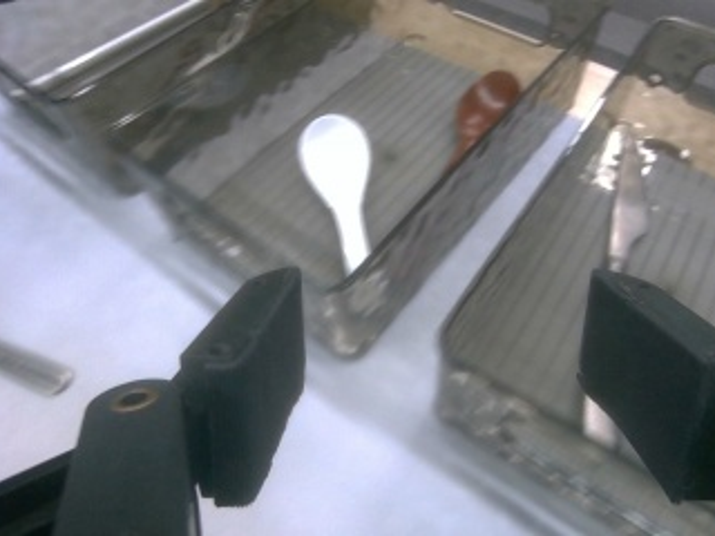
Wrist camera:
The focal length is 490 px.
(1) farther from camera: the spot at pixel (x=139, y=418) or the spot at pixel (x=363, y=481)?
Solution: Of the pair the spot at pixel (x=139, y=418) and the spot at pixel (x=363, y=481), the one farther out is the spot at pixel (x=363, y=481).
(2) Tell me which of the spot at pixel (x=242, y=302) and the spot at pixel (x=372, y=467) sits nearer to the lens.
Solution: Looking at the spot at pixel (x=242, y=302) and the spot at pixel (x=372, y=467), what sits nearer the lens is the spot at pixel (x=242, y=302).
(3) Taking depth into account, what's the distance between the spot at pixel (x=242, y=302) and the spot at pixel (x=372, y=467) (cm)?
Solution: The vector from the spot at pixel (x=242, y=302) to the spot at pixel (x=372, y=467) has a length of 16.6cm.
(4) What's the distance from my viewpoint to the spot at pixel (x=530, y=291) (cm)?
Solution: The estimated depth of the spot at pixel (x=530, y=291) from the camera is 26.5cm.
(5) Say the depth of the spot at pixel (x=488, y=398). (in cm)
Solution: The distance from the camera to the spot at pixel (x=488, y=398) is 17.4cm.
